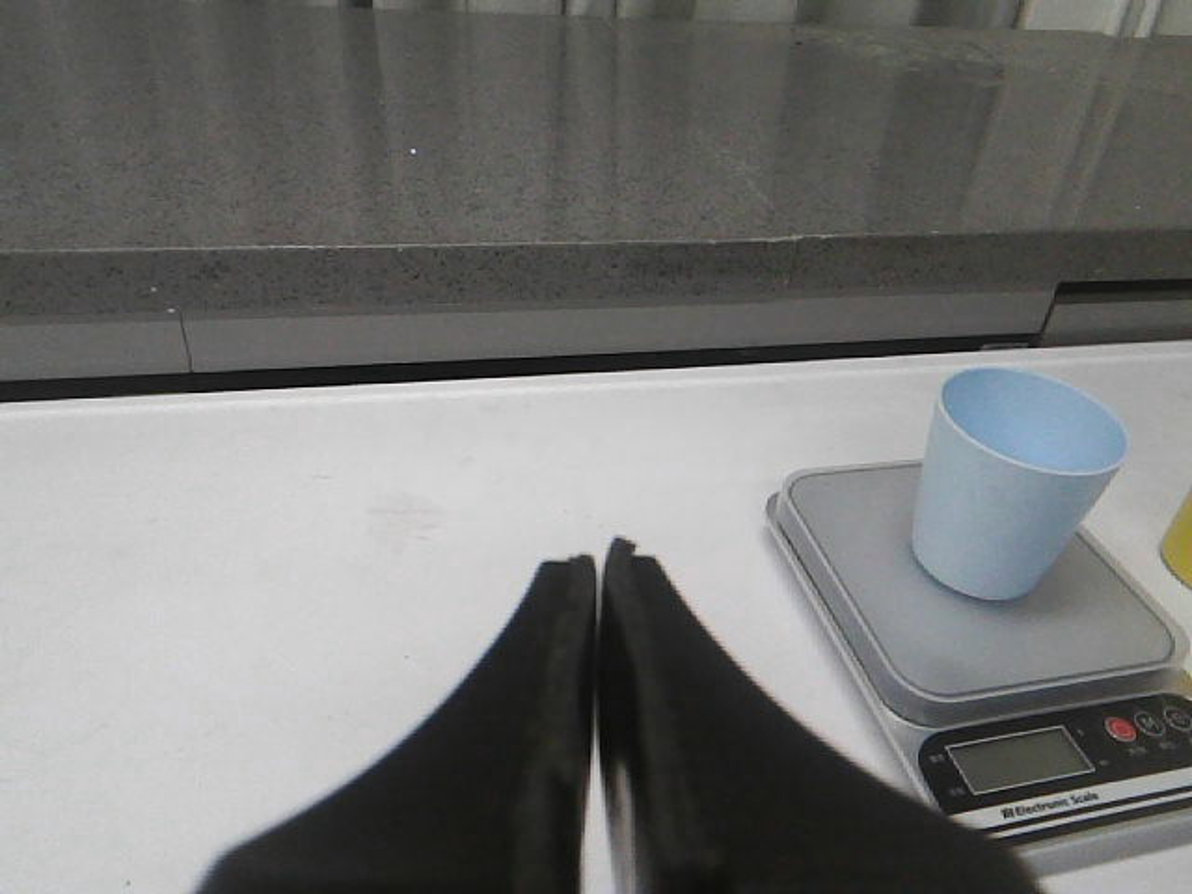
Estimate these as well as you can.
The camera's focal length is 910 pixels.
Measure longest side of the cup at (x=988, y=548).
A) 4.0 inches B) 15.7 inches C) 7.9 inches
A) 4.0 inches
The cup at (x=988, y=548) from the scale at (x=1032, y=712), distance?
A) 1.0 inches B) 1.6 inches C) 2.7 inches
C) 2.7 inches
